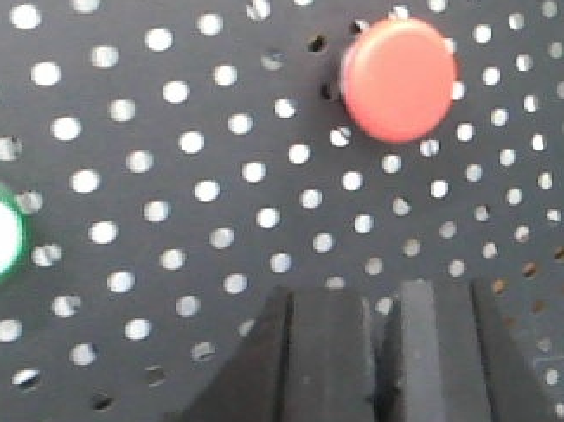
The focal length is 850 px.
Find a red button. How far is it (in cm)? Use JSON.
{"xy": [400, 75], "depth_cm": 26.1}
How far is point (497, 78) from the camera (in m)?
0.309
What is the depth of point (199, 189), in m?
0.260
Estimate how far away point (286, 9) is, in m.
0.267
